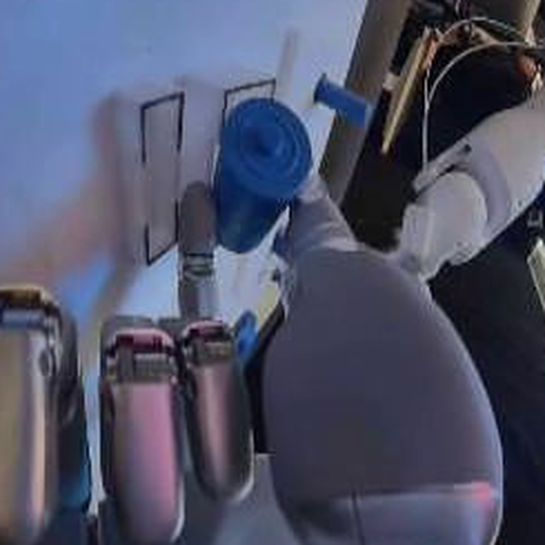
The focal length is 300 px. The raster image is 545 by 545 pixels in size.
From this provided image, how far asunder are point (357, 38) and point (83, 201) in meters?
0.293

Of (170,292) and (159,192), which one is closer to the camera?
(159,192)

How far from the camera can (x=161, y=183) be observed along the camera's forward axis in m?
0.104

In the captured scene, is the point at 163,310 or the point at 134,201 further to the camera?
the point at 163,310

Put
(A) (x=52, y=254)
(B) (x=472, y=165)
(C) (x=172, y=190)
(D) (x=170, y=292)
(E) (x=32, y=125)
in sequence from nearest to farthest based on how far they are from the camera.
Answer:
(E) (x=32, y=125), (A) (x=52, y=254), (C) (x=172, y=190), (D) (x=170, y=292), (B) (x=472, y=165)

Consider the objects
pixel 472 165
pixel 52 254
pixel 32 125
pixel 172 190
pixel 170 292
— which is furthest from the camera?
pixel 472 165

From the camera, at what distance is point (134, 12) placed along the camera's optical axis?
0.073 meters

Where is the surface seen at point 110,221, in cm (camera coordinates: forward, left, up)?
(10.1, 6.0, 1.6)

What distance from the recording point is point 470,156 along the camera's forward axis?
32.3 centimetres

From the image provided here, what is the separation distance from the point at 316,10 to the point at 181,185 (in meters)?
0.140

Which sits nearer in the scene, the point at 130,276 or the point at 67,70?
the point at 67,70

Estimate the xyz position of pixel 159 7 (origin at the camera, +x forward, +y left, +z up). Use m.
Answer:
(0.079, 0.036, 0.070)

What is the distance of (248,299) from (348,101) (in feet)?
0.612

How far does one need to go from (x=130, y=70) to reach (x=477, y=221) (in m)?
0.355

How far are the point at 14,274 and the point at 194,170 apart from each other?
0.241ft

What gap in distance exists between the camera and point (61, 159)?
7.3 cm

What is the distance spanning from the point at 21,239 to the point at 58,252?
0.62 inches

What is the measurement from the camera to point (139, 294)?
136 millimetres

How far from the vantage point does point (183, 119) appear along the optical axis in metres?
0.097

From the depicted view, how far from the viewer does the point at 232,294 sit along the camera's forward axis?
26.9cm

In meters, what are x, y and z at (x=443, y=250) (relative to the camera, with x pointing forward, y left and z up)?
(0.313, -0.196, 0.021)

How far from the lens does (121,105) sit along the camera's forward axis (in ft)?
0.279

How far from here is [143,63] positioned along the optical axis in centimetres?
8.5
